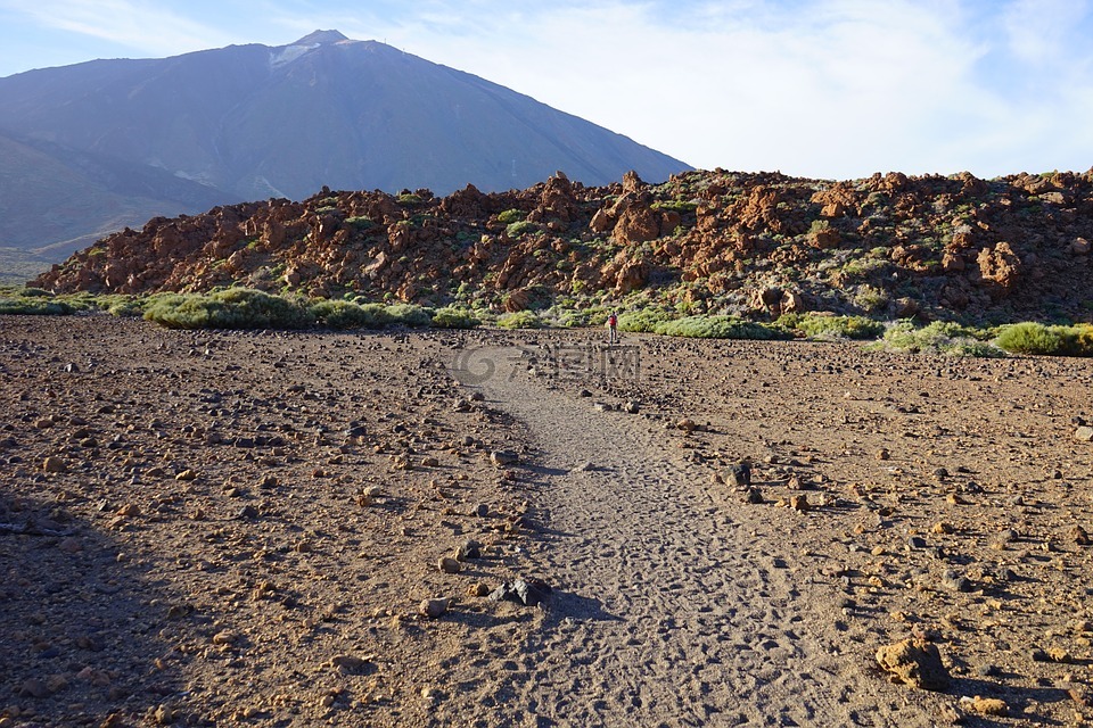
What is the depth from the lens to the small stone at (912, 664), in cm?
326.8
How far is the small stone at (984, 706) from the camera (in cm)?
303.5
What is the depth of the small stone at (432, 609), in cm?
381.2
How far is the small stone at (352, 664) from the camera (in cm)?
328.7
